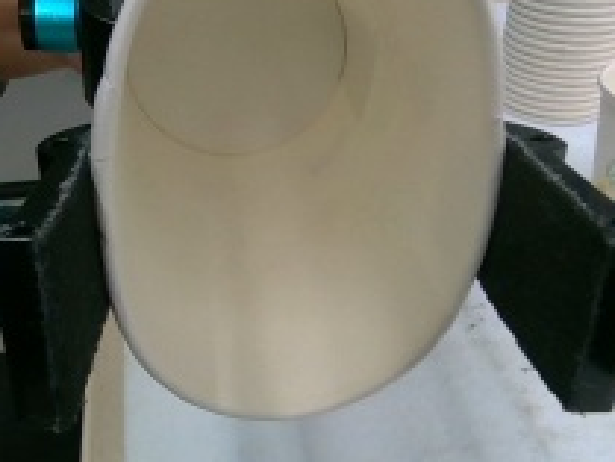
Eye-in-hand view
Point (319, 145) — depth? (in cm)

Point (319, 145) sits about 14.7cm away.

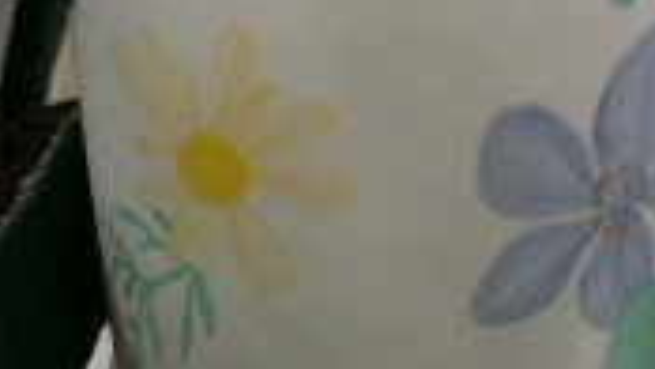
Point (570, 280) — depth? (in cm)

Point (570, 280) sits about 7.1cm away.

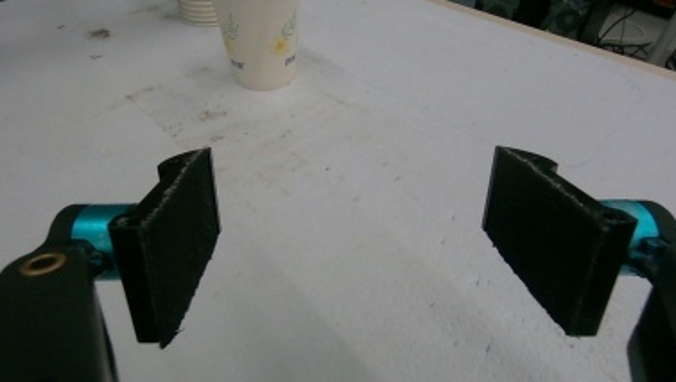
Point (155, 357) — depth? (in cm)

Point (155, 357) sits about 16.1cm away.

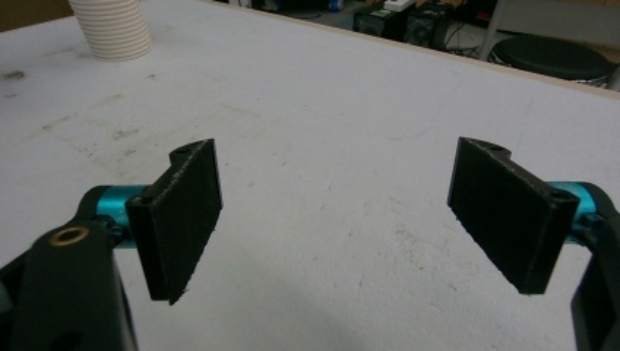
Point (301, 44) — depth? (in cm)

Point (301, 44) sits about 43.1cm away.

